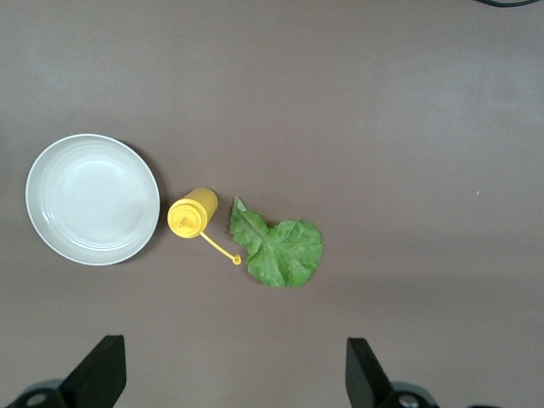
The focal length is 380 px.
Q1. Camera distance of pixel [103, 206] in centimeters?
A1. 57.1 centimeters

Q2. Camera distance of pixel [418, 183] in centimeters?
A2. 58.7 centimeters

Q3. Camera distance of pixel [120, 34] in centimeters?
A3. 53.4 centimeters

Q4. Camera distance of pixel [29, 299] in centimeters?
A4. 59.5 centimeters

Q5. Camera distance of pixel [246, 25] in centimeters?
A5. 53.9 centimeters

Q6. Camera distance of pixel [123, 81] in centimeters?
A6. 54.5 centimeters

